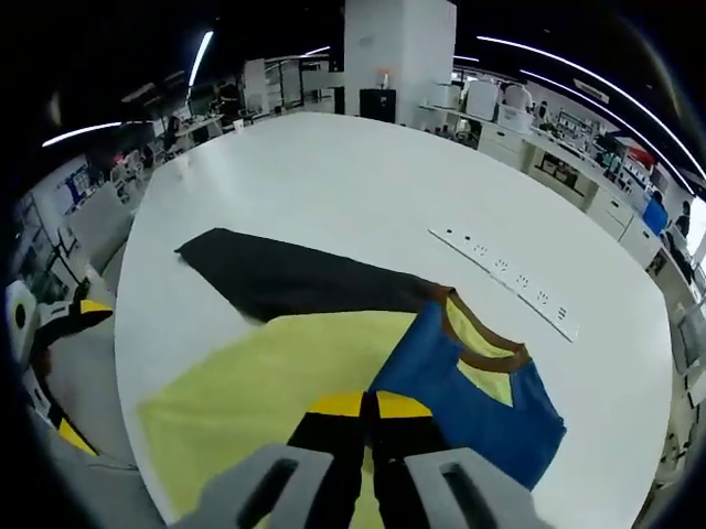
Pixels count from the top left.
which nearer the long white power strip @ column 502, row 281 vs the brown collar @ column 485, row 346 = brown collar
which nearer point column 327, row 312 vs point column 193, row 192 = point column 327, row 312
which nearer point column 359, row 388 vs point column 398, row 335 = point column 359, row 388
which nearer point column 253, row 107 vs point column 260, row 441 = point column 260, row 441
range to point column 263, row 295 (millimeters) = 279
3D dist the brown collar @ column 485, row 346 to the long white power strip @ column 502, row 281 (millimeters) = 121
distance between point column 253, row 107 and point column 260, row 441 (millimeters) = 6068
